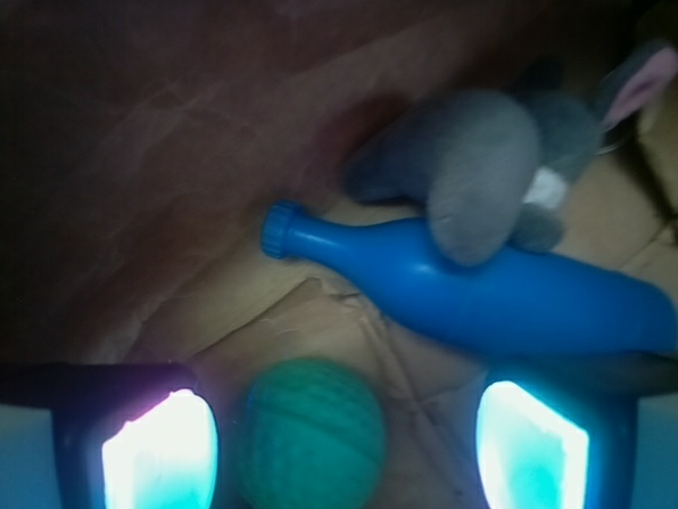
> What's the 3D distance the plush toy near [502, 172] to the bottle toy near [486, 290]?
1.3 inches
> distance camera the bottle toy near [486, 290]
3.8 inches
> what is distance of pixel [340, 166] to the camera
4.9 inches
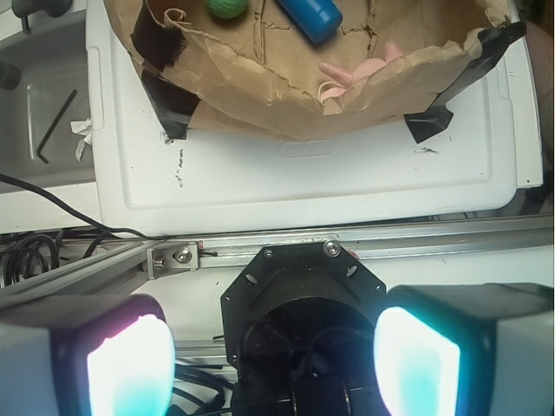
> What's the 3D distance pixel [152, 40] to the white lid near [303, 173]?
6.8 inches
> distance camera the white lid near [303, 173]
11.1 inches
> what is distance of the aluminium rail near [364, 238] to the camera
11.1 inches
